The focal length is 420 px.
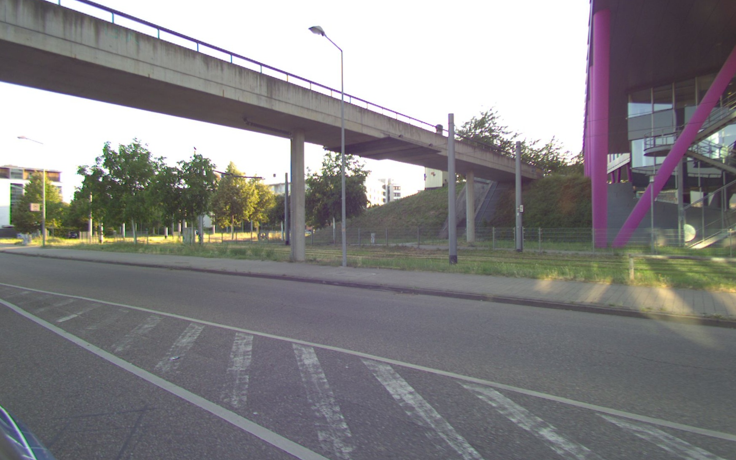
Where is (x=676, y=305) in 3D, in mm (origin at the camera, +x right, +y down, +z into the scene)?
(6020, 1425, 8523)

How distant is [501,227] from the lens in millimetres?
36792

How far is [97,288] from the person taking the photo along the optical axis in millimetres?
10781

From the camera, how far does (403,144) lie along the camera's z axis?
22668 mm

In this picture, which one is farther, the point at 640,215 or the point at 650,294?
the point at 640,215

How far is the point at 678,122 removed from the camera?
101 ft

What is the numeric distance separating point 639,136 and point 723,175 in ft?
19.3

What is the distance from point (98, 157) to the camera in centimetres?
2834

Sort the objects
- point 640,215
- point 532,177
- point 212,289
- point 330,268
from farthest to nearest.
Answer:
point 532,177
point 640,215
point 330,268
point 212,289

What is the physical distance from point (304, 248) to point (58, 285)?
9770 millimetres

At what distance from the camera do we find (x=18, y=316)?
7.03m

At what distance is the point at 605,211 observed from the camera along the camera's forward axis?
83.6 feet

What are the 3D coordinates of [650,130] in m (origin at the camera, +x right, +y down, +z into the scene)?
(21.10, -7.26, 32.23)

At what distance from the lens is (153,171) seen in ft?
96.9

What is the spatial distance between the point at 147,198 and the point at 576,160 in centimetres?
6933

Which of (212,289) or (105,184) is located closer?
(212,289)

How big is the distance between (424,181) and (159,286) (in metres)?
40.6

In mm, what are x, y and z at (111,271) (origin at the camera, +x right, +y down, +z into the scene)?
(-10005, 1564, 16030)

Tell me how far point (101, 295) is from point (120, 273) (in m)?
6.44

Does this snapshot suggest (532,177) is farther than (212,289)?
Yes

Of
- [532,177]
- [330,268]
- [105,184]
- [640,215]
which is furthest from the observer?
[532,177]

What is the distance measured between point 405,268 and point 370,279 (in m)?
2.34

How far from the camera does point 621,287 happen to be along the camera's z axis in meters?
10.7
